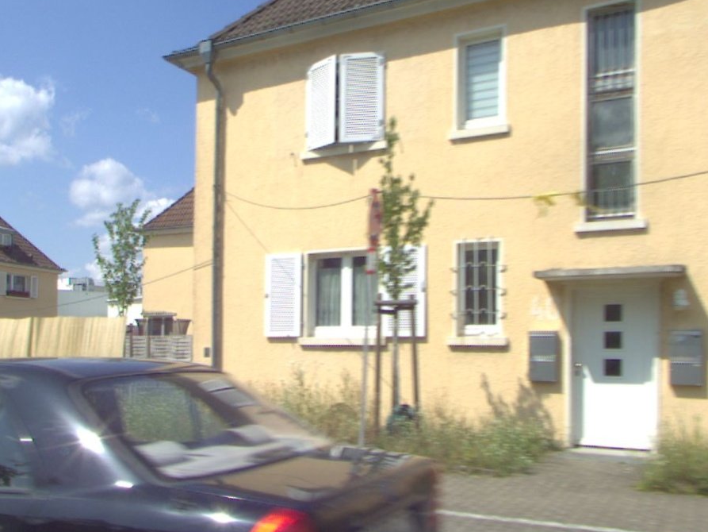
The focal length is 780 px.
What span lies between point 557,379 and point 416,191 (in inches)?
131

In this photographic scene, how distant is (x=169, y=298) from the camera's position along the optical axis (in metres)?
31.9

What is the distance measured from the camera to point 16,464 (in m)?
4.53

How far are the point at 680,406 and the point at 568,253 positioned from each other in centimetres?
232

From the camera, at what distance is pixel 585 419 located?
10841 millimetres

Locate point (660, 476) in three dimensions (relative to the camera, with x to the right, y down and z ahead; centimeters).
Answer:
(292, 197, 782)

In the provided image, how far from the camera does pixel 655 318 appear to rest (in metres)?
10.6

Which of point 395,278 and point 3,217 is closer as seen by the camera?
point 395,278

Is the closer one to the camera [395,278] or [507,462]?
[507,462]

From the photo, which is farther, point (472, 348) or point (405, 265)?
point (472, 348)

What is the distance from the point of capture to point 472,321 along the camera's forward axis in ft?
38.3

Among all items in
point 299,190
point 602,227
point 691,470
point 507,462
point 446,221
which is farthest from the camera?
point 299,190

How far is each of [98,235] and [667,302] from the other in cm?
1460

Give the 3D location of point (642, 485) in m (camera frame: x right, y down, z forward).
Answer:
(2.75, 2.05, 7.79)

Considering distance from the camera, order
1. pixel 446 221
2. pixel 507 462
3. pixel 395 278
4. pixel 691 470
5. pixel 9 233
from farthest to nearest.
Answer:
pixel 9 233, pixel 446 221, pixel 395 278, pixel 507 462, pixel 691 470

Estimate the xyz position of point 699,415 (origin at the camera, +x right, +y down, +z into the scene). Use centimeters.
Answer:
(420, 179, 1010)

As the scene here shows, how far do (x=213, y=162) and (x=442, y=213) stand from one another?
4.35m

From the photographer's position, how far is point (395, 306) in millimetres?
9770

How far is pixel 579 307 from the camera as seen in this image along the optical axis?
11.0m

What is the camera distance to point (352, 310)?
489 inches

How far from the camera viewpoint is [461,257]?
38.5 feet

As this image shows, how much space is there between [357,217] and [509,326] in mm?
2843

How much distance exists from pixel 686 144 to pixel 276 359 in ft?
21.4
